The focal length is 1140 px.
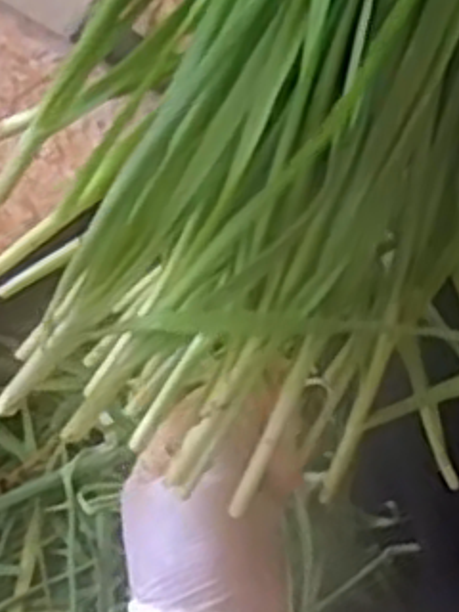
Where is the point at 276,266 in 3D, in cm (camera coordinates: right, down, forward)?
(1.5, -1.3, 38.2)

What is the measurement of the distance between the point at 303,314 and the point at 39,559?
0.990 ft

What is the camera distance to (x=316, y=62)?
0.360m

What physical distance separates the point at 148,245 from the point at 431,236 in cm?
9.7

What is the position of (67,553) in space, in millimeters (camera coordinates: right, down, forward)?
(-90, 137, 619)

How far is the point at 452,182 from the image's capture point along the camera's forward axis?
0.391 meters

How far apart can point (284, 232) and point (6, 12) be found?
1.341ft

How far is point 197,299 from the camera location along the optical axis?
1.263 ft

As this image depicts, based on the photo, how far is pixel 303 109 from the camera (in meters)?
0.366

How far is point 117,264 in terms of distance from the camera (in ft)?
1.293

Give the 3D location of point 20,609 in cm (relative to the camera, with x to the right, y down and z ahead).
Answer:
(-11.6, 16.8, 61.5)

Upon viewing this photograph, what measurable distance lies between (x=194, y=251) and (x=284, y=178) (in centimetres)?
3.9

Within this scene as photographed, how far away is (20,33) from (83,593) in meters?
0.345

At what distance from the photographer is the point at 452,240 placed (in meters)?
0.401

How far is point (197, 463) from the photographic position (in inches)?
16.19

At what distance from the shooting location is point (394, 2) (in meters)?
0.351

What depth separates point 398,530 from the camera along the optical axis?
24.98 inches

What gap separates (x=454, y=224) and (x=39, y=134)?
0.590 ft
